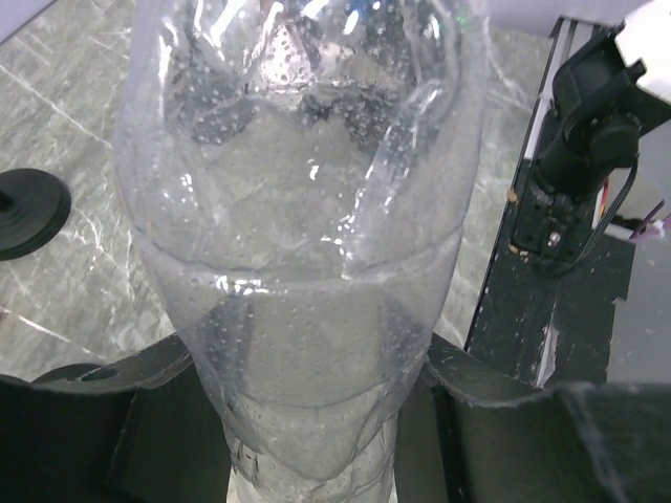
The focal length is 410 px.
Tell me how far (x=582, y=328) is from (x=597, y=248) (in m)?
0.09

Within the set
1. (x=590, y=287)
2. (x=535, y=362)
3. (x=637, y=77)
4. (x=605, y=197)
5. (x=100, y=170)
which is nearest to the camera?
(x=637, y=77)

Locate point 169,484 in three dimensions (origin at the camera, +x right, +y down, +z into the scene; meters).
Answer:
(-0.032, 0.045, 0.079)

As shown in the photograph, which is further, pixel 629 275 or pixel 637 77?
pixel 629 275

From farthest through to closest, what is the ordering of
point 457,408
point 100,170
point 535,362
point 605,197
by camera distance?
point 100,170, point 605,197, point 535,362, point 457,408

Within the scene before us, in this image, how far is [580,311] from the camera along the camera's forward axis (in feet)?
1.22

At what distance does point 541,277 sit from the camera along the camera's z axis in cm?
39.0

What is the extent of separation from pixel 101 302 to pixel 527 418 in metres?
0.43

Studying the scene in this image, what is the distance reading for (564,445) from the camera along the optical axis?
35 millimetres

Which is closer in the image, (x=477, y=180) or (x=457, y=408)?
(x=457, y=408)

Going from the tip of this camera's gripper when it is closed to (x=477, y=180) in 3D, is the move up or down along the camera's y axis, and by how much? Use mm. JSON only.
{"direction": "up", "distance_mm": 98}

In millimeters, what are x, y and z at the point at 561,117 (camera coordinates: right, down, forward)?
(195, -117, 349)

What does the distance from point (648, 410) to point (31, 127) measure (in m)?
0.63

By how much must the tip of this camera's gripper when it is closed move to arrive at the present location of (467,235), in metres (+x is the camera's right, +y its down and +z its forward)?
(0.140, -0.037, 0.266)

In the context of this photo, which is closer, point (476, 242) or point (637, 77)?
point (637, 77)

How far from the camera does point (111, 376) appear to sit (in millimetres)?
76

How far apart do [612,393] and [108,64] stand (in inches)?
26.26

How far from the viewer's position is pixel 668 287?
0.38 metres

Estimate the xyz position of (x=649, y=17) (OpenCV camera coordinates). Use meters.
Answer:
(0.225, -0.169, 0.291)

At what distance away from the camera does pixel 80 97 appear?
520mm

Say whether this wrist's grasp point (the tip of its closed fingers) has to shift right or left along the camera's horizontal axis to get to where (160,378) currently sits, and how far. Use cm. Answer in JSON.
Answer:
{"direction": "left", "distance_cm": 2.6}

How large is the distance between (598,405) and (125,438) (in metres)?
0.06

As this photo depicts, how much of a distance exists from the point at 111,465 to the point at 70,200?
18.50 inches

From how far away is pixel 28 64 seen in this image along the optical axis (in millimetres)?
552

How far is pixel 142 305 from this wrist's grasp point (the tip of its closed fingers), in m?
0.30

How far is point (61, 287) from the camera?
0.40m

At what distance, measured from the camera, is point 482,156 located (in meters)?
0.46
